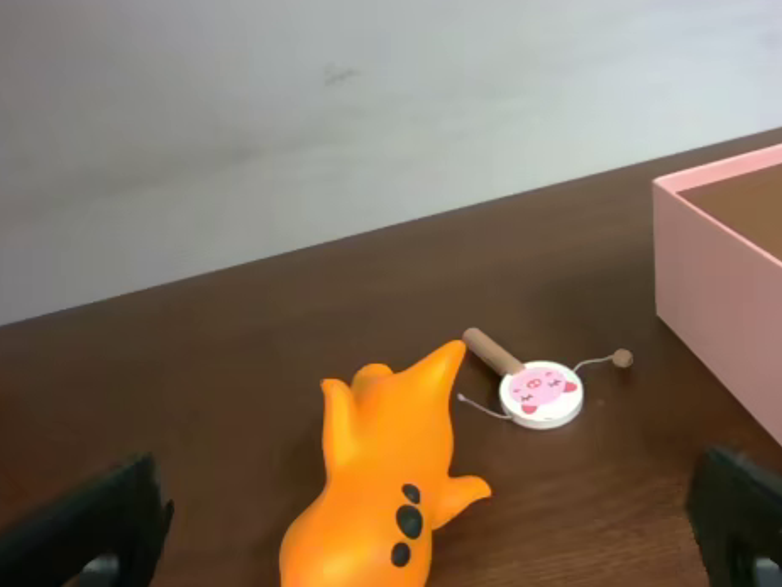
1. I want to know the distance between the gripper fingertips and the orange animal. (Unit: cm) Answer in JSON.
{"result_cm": 13.6}
